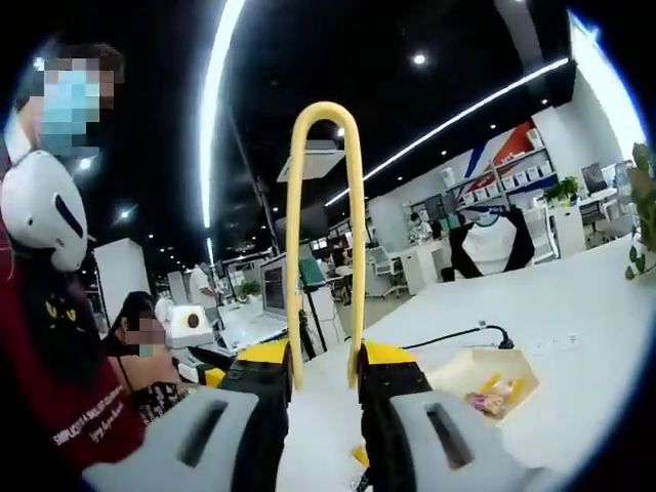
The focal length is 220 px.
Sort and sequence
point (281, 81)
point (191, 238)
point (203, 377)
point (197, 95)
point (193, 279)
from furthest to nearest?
point (191, 238) → point (193, 279) → point (281, 81) → point (197, 95) → point (203, 377)

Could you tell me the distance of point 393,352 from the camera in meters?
0.09

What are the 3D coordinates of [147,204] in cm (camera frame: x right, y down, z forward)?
(-329.9, -74.7, 294.2)

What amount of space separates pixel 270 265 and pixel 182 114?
2201 millimetres

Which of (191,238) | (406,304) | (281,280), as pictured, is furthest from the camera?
(191,238)

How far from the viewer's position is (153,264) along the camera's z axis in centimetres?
448.0

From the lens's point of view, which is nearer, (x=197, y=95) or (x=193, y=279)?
(x=197, y=95)

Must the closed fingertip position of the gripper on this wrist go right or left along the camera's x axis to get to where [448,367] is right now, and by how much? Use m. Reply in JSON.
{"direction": "right", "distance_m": 0.225}

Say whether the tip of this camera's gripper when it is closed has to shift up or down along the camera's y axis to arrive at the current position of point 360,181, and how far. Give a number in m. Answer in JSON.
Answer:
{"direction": "up", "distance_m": 0.080}

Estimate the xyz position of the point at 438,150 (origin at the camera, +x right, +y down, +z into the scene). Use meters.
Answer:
(2.608, -2.187, 4.156)

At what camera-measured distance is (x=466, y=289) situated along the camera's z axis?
2.488 ft

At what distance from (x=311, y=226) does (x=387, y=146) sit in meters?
2.71

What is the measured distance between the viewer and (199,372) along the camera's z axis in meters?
0.20

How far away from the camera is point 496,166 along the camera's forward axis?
321.7 centimetres

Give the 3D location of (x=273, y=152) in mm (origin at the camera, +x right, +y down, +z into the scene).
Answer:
(-811, -1443, 3084)

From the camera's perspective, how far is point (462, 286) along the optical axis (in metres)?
0.82

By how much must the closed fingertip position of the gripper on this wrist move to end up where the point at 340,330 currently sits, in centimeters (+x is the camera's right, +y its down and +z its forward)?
(14.6, 81.1, 193.0)

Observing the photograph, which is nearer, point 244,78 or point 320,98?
point 244,78

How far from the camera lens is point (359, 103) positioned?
2446 millimetres

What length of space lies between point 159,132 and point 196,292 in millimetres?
2315

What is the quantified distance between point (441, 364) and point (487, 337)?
139mm

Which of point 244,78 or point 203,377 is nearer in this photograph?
point 203,377

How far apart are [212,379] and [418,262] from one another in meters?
3.35

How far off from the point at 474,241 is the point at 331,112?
1.15 meters

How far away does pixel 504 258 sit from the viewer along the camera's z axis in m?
0.76

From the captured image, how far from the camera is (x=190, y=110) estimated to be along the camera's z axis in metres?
1.68

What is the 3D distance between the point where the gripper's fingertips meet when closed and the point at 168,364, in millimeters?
308
